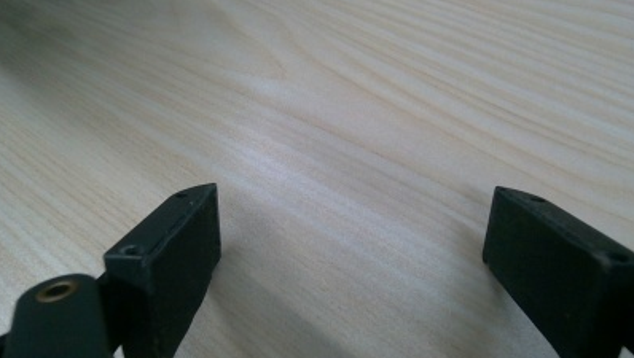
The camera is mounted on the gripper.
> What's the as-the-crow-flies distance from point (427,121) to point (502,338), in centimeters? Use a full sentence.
A string stretched from point (427,121) to point (502,338) would measure 7.4 cm.
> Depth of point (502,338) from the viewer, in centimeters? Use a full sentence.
Point (502,338) sits 9.2 cm from the camera.
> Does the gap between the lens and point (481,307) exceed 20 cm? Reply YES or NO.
NO
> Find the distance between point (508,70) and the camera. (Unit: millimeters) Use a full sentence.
From the lens, point (508,70) is about 140 mm away.
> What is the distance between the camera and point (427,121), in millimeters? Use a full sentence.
The camera is separated from point (427,121) by 127 mm.
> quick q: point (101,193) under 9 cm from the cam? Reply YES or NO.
NO
